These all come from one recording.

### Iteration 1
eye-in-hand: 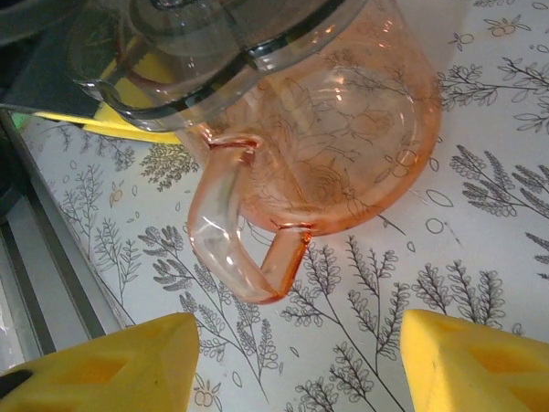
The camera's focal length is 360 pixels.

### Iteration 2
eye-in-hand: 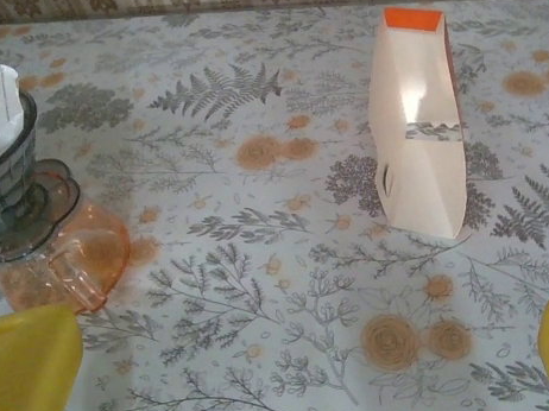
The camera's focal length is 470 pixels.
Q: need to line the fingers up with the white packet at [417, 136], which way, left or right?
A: right
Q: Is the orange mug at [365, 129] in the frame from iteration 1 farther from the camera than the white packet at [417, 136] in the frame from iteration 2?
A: No
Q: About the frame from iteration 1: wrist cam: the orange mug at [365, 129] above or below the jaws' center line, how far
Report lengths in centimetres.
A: up by 2.9
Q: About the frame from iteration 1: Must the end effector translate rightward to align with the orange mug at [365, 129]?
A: Yes
